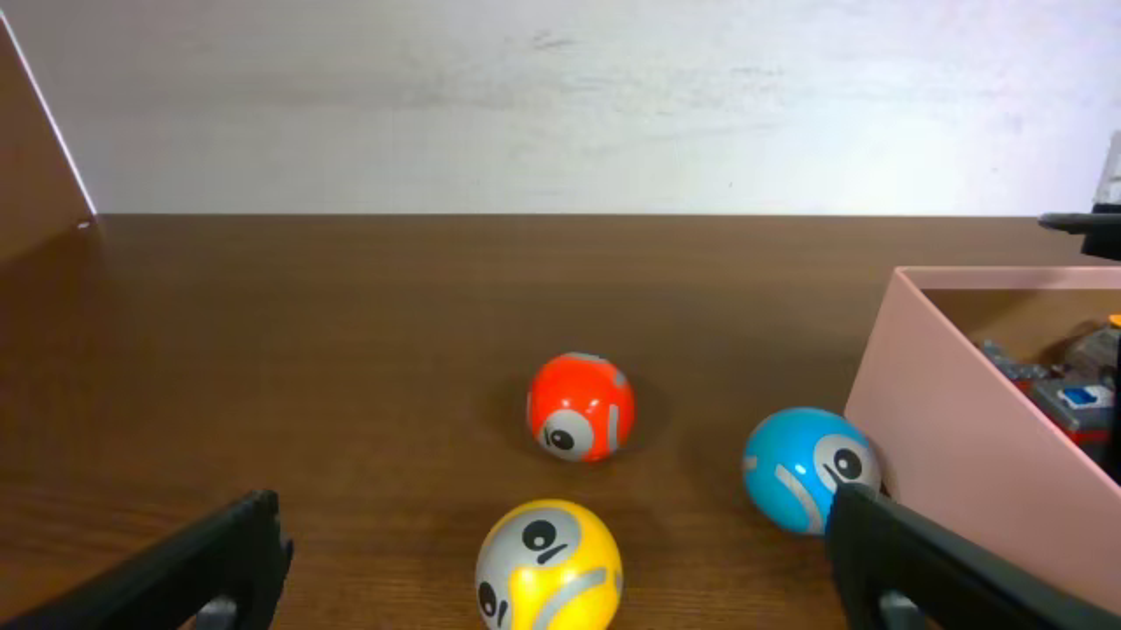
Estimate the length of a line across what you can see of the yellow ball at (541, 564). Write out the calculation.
True size: about 5.4 cm
Opposite edges: (477, 564), (620, 564)
Size in pixels = 620 - 477 = 143 px
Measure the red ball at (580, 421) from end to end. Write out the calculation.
True size: about 5.4 cm
Opposite edges: (580, 354), (580, 459)
Size in pixels = 459 - 354 = 105 px
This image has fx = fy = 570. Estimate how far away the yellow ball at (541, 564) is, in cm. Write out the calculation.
Distance from the camera = focal length * true size / size in pixels = 570 * 5.4 / 143 = 21.5 cm
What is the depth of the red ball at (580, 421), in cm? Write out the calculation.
Distance from the camera = focal length * true size / size in pixels = 570 * 5.4 / 105 = 29.3 cm
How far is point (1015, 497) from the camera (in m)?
0.21
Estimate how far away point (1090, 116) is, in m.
0.54
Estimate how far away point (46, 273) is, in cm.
52.0
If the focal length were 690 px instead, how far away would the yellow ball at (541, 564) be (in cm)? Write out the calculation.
Distance from the camera = focal length * true size / size in pixels = 690 * 5.4 / 143 = 26.1 cm
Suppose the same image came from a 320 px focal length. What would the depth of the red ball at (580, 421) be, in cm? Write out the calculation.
Distance from the camera = focal length * true size / size in pixels = 320 * 5.4 / 105 = 16.5 cm
